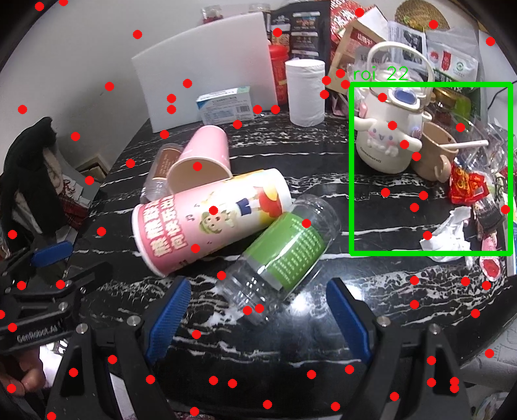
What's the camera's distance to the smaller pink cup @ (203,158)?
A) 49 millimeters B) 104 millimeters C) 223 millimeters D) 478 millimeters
C) 223 millimeters
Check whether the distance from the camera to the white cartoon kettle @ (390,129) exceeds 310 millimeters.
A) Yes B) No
B) No
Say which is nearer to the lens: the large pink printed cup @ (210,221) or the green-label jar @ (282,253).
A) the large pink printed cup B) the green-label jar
B) the green-label jar
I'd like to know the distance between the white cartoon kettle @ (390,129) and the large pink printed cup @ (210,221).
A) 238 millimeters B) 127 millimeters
A) 238 millimeters
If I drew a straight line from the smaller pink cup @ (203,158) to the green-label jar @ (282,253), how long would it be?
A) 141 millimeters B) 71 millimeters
A) 141 millimeters
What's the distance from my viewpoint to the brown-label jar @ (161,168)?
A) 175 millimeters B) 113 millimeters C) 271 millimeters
C) 271 millimeters
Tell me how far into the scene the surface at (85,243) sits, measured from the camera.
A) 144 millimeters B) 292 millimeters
B) 292 millimeters
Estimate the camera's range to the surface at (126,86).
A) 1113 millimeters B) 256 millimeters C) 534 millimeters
C) 534 millimeters
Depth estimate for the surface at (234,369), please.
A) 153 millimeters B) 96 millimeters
A) 153 millimeters
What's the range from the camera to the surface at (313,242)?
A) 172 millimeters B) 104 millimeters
A) 172 millimeters
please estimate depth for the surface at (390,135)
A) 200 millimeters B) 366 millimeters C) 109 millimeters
A) 200 millimeters
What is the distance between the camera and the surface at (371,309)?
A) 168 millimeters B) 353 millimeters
A) 168 millimeters
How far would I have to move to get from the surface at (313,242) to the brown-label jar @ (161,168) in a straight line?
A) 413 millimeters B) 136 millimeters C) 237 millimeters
C) 237 millimeters
